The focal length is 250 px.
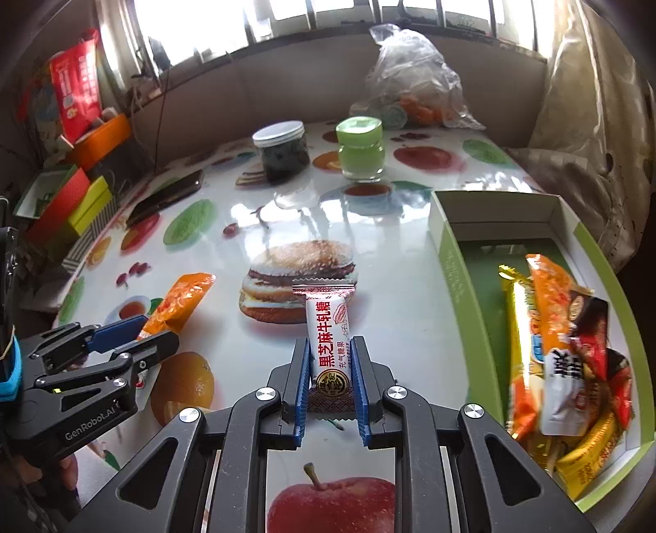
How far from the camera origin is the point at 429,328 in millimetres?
151

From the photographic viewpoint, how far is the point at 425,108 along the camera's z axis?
13.44 inches

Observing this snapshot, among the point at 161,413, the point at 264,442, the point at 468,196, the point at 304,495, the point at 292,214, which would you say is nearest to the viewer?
the point at 264,442

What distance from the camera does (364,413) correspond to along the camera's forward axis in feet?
0.233

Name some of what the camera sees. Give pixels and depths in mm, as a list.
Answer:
- green box (451,263): 151 mm
- white candy bar (326,332): 113 mm

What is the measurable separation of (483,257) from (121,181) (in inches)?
30.76

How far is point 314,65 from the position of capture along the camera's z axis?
15.40 inches

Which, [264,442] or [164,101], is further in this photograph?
[164,101]

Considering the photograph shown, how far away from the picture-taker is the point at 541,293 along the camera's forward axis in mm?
112

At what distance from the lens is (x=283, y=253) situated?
218 mm

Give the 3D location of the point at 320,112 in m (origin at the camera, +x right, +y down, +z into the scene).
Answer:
(-0.016, -0.367, 0.469)

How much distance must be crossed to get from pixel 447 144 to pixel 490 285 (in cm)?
27.6

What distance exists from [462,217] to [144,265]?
0.353m

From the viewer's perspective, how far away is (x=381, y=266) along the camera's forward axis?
0.190m

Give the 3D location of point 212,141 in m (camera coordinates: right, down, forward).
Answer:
(-0.284, -0.339, 0.508)

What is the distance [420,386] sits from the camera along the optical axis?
0.426 ft

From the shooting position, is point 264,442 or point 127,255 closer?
point 264,442

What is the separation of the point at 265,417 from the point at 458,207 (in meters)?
0.202
